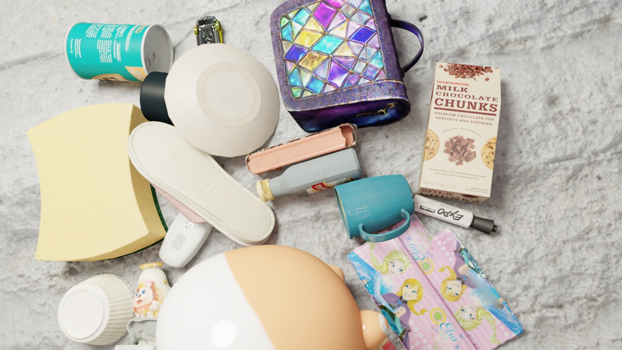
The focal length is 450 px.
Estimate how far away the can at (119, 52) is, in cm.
77.5
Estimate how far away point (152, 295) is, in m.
0.671
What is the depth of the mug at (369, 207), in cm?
65.4
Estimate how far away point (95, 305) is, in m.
0.684
